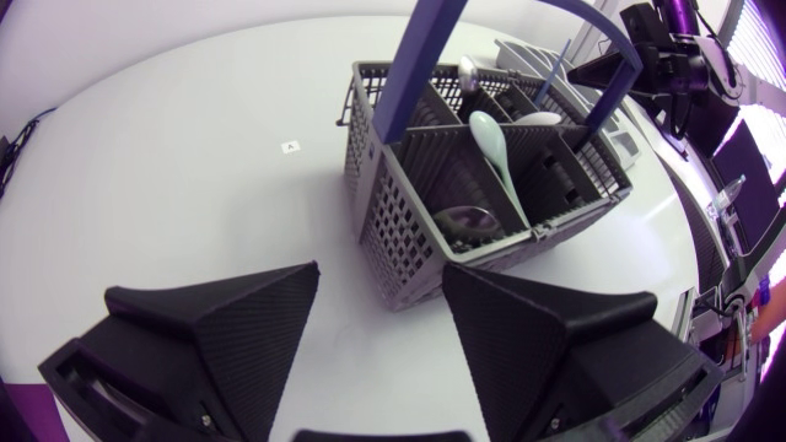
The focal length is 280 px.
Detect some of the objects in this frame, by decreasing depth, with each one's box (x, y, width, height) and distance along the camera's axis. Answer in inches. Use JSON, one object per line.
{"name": "gray cutlery basket", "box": [337, 63, 294, 248], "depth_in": 8.0}
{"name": "white spoon", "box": [515, 112, 46, 13], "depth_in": 7.6}
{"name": "metal spoon", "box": [458, 55, 21, 40], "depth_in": 7.5}
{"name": "metal spoon", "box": [469, 110, 55, 109], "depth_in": 6.0}

